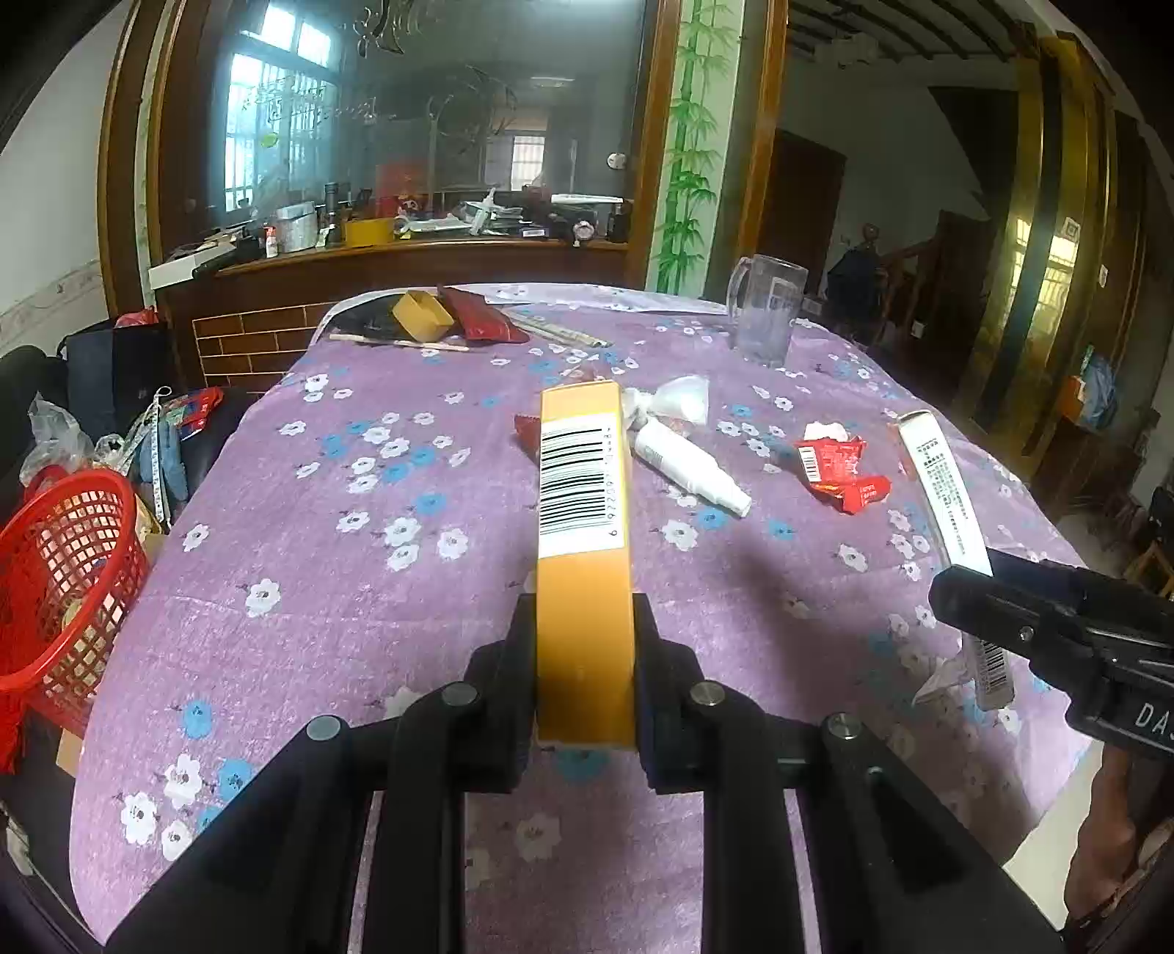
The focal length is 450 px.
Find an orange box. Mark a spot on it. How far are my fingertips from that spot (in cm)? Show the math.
Where the fingertips would meet: at (582, 608), depth ≈ 13.1 cm
Orange box: at (585, 558), depth ≈ 10.9 cm
Ahead = object depth - fingertip depth = 10.9 - 13.1 = -2.2 cm
Right of the fingertips ≈ 0.1 cm
Down from the fingertips ≈ -1.8 cm
Total distance = √(ahead² + right² + down²) = √((-2.2)² + 0.1² + (-1.8)²) = 2.8 cm
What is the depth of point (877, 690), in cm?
19.1
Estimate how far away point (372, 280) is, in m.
0.774
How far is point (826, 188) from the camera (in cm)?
342.9
